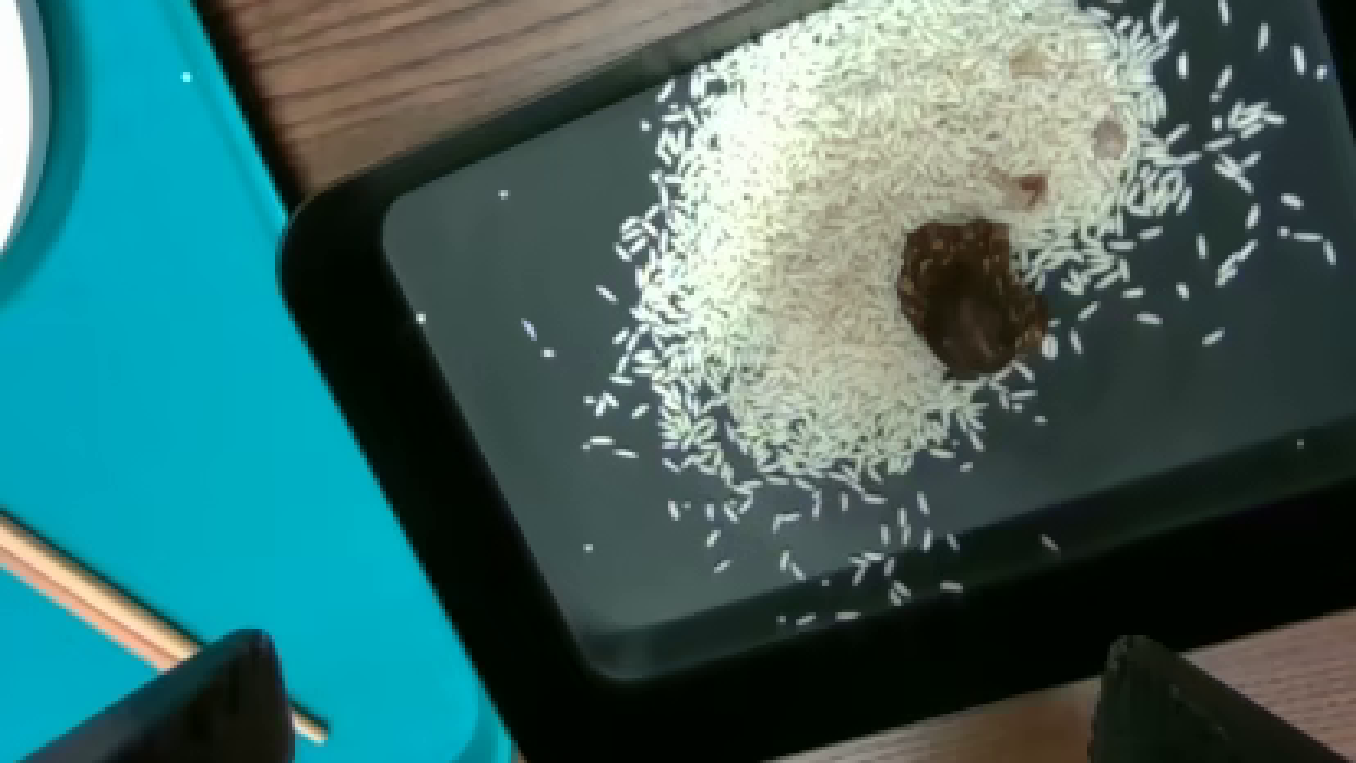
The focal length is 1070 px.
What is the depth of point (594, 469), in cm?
31.6
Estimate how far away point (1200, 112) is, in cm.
26.5
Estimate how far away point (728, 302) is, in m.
0.295
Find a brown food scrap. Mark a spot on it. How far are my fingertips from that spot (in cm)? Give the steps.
Where the fingertips would meet: pixel (682, 693), depth ≈ 9.5 cm
Brown food scrap: pixel (967, 302), depth ≈ 28.2 cm
Ahead = object depth - fingertip depth = 28.2 - 9.5 = 18.7 cm
Right of the fingertips ≈ 7.5 cm
Down from the fingertips ≈ -3.5 cm
Straight-line distance = sqrt(ahead^2 + right^2 + down^2) = sqrt(18.7^2 + 7.5^2 + (-3.5)^2) = 20.4 cm
